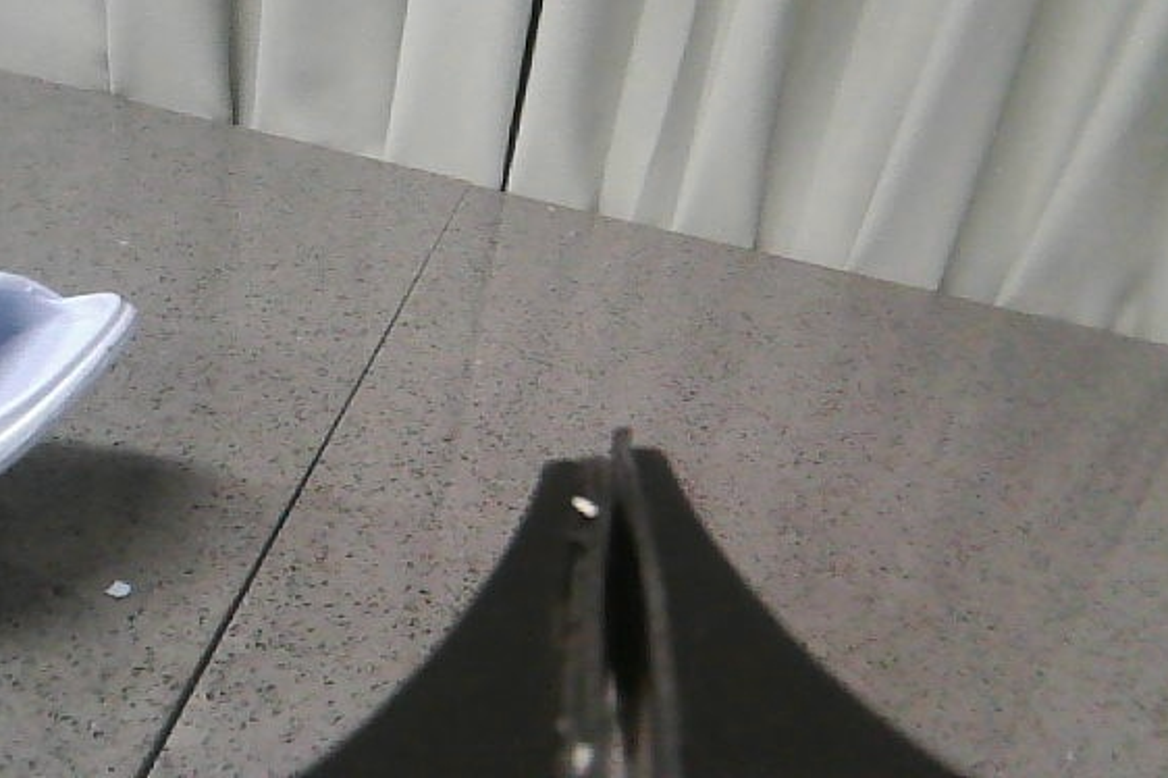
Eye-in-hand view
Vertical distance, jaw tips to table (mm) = 211
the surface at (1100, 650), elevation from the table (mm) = 0
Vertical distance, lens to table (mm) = 288
